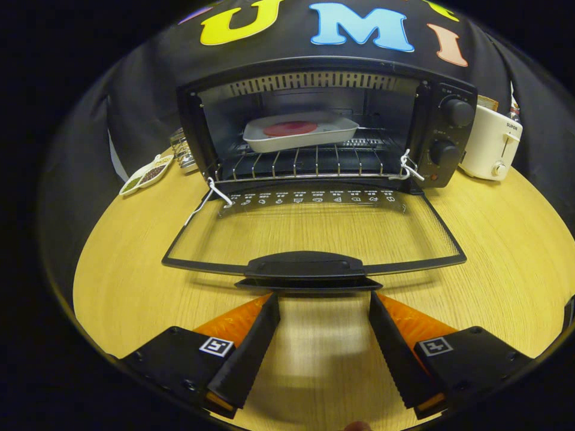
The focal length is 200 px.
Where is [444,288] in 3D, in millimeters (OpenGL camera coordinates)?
(142, -79, -126)

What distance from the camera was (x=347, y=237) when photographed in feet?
0.616

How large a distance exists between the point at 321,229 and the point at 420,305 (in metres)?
0.131

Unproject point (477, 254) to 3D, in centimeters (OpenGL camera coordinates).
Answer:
(21.0, -5.0, -13.9)

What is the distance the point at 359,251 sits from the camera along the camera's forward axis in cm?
17.5

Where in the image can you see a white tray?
[299,133]

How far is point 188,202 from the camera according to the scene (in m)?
0.287

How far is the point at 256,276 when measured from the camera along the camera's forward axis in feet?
0.417

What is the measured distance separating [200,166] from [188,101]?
9.6 centimetres

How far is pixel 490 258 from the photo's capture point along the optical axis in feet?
0.424

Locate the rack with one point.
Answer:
[312, 161]

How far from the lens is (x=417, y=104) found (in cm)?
13.9

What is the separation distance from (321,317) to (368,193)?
0.172 metres

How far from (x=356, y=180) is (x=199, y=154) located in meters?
0.189

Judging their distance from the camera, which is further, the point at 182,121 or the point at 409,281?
the point at 182,121

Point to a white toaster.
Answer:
[491, 149]

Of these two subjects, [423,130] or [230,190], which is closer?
[423,130]

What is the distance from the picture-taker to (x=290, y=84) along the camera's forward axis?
20.7 centimetres

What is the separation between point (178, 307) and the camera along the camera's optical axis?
0.159m

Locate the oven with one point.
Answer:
(323, 125)

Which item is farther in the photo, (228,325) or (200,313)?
(200,313)
